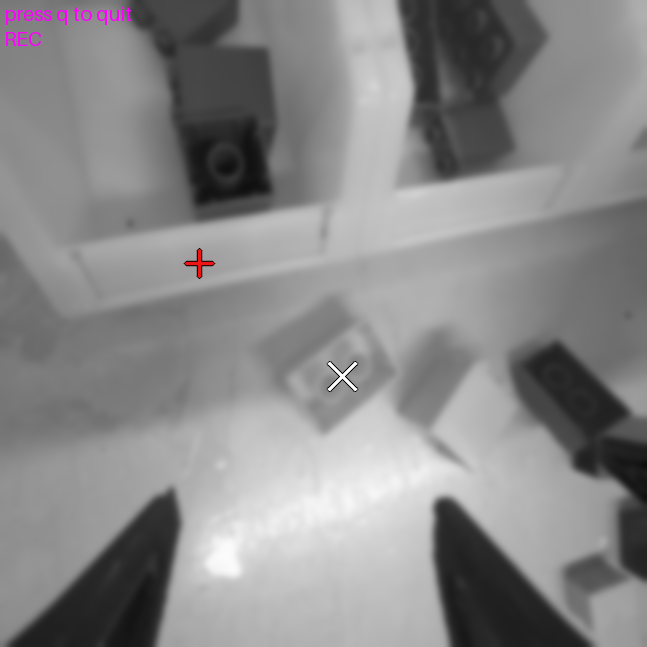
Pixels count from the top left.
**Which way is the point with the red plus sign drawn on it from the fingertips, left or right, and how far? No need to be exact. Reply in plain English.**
Looks like 0.04 m to the left.

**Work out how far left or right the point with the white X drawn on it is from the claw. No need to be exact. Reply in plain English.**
My estimate is 0.02 m to the right.

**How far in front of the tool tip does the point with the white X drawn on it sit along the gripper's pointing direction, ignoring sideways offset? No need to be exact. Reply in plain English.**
0.08 m forward.

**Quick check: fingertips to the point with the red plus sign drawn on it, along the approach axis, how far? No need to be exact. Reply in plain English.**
0.07 m along the approach axis.

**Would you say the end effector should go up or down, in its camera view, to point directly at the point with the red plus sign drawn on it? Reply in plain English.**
Up.

